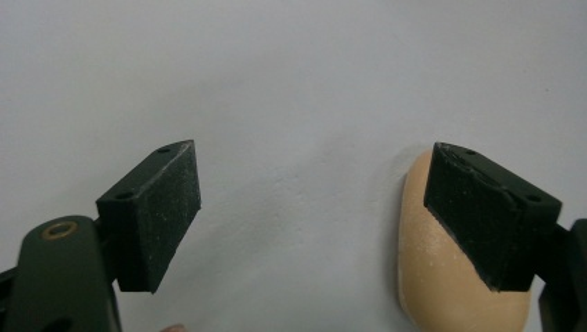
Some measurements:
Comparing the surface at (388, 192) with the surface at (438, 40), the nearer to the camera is the surface at (388, 192).
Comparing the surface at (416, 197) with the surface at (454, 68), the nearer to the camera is the surface at (416, 197).
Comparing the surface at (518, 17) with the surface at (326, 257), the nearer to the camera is the surface at (326, 257).
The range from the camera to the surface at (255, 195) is 6 inches.
